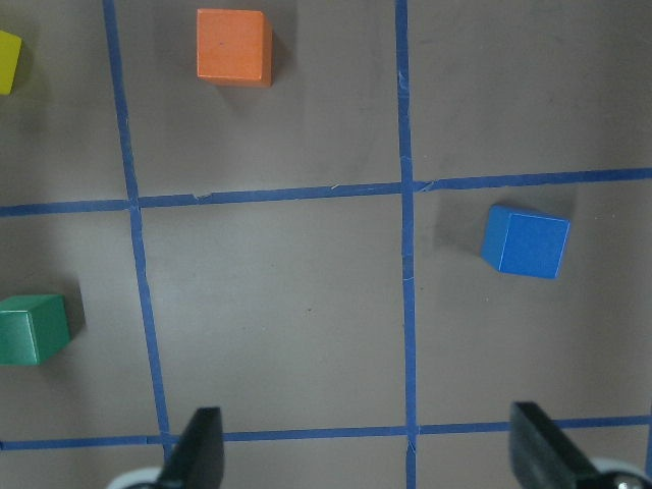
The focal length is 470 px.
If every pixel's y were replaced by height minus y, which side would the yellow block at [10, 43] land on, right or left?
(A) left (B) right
A
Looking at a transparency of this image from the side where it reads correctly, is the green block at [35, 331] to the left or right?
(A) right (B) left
B
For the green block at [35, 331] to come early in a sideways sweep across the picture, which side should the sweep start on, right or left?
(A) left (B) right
A
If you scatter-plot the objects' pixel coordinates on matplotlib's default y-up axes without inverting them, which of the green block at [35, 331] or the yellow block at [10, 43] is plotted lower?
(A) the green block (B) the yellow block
B
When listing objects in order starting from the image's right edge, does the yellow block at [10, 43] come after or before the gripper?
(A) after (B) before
A
